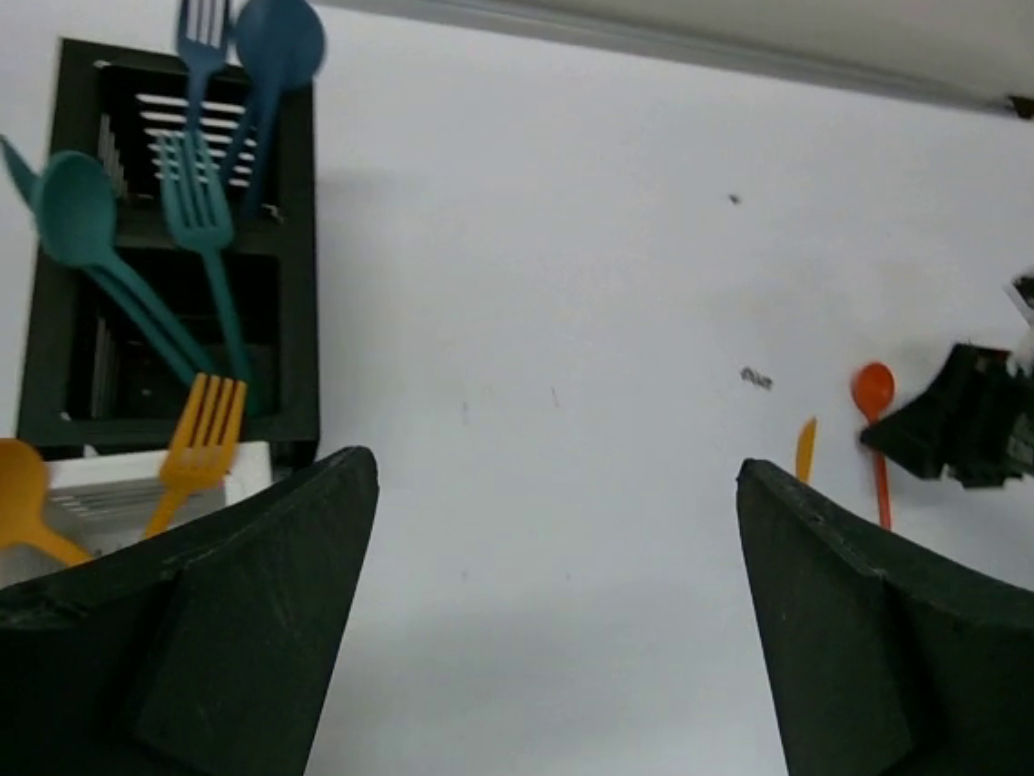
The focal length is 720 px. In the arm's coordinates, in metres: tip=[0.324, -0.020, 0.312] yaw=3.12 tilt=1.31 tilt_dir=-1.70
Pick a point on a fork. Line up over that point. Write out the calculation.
Fork: pixel (204, 11)
Going straight down, the gripper lands at: (374, 608)
Gap right in the picture ≈ -0.123 m
Gap up in the picture ≈ 0.233 m
Picture right, in the arm's axes = (cos(yaw), sin(yaw)) = (cos(3.12), sin(3.12)) = (-1.000, 0.022)
Picture up, in the arm's axes = (-sin(yaw), cos(yaw)) = (-0.022, -1.000)
Move = gap right × picture right + gap up × picture up = -0.123 × (-1.000, 0.022) + 0.233 × (-0.022, -1.000) = (0.118, -0.236) m
Target = tip + move = (0.324, -0.020) + (0.118, -0.236) = (0.442, -0.256) m
Distance to move = √(0.118² + (-0.236)²) = 0.264 m
Already lined up (within 0.02 m)? 0.264 ≥ 0.02, so no
